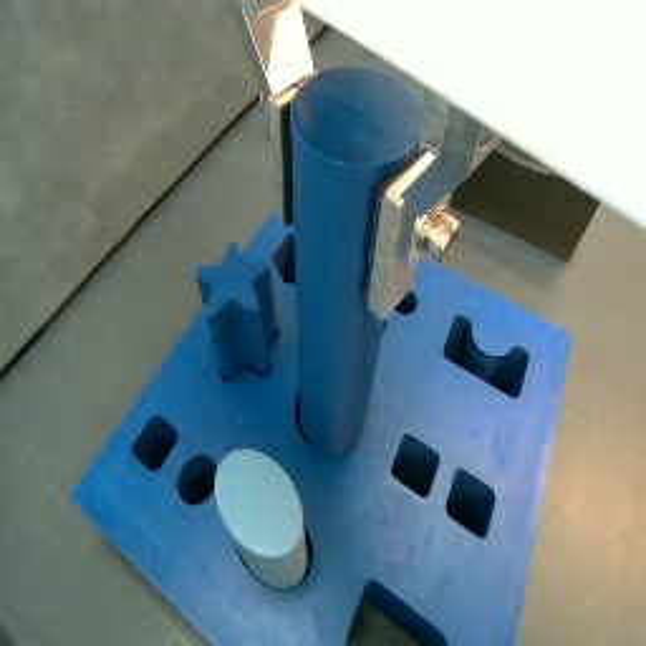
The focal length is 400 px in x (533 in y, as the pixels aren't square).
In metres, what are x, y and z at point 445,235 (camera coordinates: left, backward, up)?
(-0.036, -0.111, 0.019)

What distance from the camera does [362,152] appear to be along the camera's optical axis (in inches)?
4.59

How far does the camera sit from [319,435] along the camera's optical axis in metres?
0.221

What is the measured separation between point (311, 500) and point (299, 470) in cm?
1.5

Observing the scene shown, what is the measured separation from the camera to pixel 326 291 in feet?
0.490

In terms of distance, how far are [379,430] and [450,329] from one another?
78 mm

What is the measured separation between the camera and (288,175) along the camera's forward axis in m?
0.148

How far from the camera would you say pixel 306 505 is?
0.714ft

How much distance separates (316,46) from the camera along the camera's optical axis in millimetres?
552

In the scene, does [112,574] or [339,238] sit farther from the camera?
[112,574]

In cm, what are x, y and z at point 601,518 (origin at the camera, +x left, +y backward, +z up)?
(-19.0, -25.9, -9.6)

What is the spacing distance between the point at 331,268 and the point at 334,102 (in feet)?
0.136

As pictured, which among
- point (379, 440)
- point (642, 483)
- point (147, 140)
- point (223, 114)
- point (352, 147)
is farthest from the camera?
point (223, 114)

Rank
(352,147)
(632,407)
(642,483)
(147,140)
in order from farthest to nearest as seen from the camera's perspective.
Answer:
(147,140) > (632,407) > (642,483) > (352,147)

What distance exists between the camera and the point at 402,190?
11.3 centimetres

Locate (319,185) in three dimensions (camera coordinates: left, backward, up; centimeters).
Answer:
(-0.1, -12.3, 3.3)

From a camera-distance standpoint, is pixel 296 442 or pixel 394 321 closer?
pixel 296 442

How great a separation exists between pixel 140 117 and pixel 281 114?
0.323 m

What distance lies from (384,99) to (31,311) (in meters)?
0.328

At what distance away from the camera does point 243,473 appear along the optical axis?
171mm

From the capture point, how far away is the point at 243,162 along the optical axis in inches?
17.18

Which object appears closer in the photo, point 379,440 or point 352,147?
point 352,147

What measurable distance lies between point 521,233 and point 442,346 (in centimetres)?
17.4
